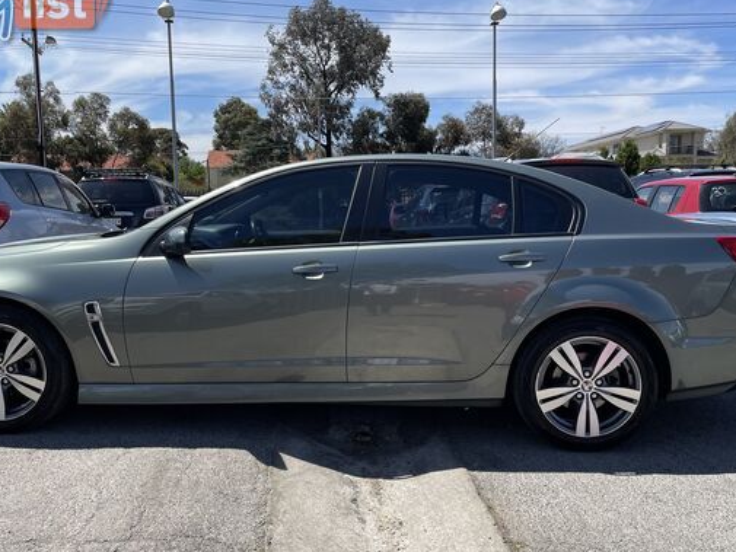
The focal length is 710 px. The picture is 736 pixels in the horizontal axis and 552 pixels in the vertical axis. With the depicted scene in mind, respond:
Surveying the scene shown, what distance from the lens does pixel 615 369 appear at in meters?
3.92

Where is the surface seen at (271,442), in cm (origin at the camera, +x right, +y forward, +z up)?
(-55, 398, -95)

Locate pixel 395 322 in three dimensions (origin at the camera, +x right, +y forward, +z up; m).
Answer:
(0.15, 3.87, -0.26)

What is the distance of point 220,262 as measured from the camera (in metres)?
3.94

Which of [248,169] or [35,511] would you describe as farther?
[248,169]

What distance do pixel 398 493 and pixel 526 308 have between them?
3.97ft

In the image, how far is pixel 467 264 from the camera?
12.7 feet

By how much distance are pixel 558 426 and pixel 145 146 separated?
5017 cm

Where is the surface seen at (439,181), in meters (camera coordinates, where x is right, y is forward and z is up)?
(0.41, 4.08, 0.54)

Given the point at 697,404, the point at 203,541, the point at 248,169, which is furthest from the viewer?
the point at 248,169

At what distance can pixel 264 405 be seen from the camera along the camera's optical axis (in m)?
4.63

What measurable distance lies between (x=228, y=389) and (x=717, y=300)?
275 cm

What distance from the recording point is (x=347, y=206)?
4.05 metres

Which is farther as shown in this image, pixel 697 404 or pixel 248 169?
pixel 248 169

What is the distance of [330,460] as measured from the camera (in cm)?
379

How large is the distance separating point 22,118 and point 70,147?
3.05 m

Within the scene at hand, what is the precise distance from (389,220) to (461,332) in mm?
747

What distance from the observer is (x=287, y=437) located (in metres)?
4.05

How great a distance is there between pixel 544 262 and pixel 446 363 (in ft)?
2.51

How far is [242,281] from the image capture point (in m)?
3.89

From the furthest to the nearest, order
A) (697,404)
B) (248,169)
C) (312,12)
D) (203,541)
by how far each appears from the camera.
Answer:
(248,169), (312,12), (697,404), (203,541)

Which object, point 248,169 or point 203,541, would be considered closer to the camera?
point 203,541

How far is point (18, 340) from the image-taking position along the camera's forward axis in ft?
13.2
